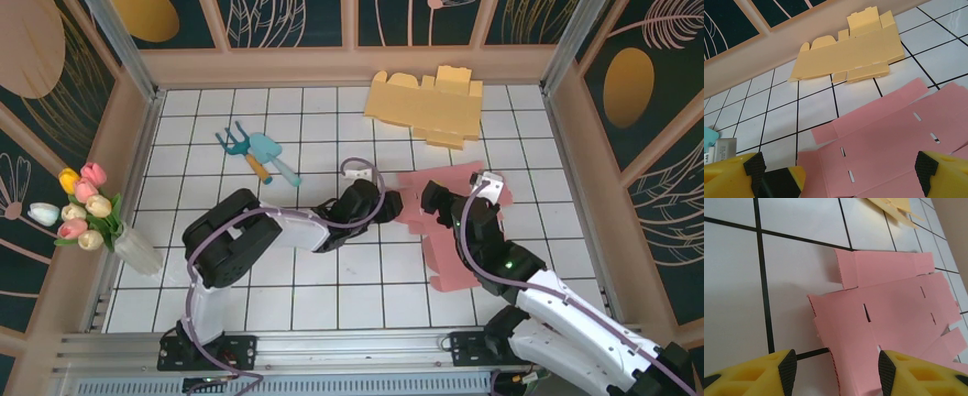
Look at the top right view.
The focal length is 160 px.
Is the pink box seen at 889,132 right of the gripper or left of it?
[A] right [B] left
A
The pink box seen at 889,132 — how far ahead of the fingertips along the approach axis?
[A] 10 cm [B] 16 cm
B
